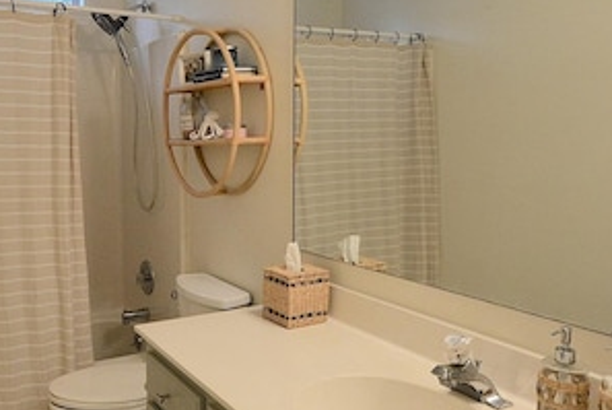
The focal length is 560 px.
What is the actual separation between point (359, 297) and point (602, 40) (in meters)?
0.82

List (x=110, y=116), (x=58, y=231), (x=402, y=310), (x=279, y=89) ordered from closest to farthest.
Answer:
1. (x=402, y=310)
2. (x=279, y=89)
3. (x=58, y=231)
4. (x=110, y=116)

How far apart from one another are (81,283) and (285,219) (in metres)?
0.99

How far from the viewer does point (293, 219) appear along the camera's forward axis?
1.78 metres

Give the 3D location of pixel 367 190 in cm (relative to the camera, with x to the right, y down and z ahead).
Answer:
(16, -4, 157)

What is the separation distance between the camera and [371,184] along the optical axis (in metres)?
1.56

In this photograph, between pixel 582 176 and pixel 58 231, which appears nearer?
pixel 582 176

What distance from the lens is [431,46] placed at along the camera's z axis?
4.51 ft

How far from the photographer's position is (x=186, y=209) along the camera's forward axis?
240 centimetres

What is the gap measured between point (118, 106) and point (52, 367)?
1.41 m

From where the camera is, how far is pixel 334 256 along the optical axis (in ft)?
5.47

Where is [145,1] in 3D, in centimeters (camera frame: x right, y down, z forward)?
(-83, -104, 270)

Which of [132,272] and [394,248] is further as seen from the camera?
[132,272]

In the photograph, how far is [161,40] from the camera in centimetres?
250

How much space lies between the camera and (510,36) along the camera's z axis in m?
1.23

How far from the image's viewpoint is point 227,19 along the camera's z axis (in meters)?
2.04

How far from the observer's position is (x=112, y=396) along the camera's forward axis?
1.87 meters

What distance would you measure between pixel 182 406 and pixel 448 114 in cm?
94

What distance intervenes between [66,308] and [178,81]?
3.49 ft

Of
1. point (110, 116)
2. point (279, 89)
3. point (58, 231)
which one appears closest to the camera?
point (279, 89)

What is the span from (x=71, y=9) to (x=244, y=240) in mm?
1165

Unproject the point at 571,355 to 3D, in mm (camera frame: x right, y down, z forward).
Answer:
(437, 254, 1035)

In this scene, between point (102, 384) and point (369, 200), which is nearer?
point (369, 200)
